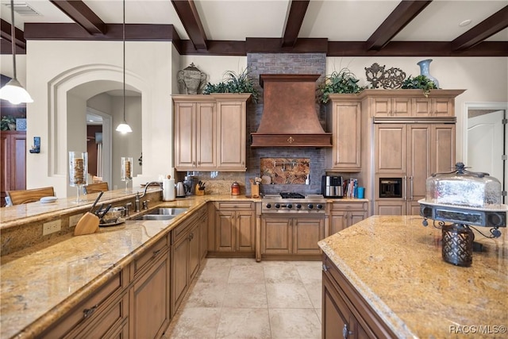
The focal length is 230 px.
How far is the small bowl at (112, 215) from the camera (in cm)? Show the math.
Opposite edges: (101, 219), (124, 219)
True size ≈ 20.3 cm
Size in pixels = 124 - 101 = 23 px
Depth = focal length * true size / size in pixels = 230 * 20.3 / 23 = 203.0 cm
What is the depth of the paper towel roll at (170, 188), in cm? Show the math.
Opposite edges: (168, 178), (170, 201)
True size ≈ 33.5 cm
Size in pixels = sqrt((170 - 168)^2 + (201 - 178)^2) = 23 px
Depth = focal length * true size / size in pixels = 230 * 33.5 / 23 = 335.0 cm
